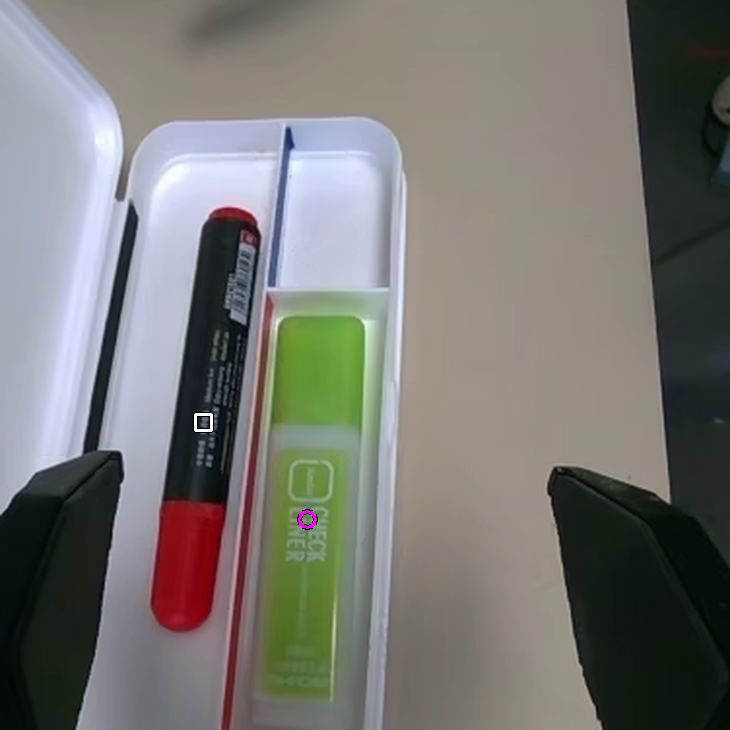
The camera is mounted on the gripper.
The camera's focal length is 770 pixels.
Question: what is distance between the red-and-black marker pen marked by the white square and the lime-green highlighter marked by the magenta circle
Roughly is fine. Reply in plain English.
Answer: It comes to 4 centimetres.

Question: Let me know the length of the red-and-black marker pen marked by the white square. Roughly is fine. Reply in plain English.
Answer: close to 12 centimetres

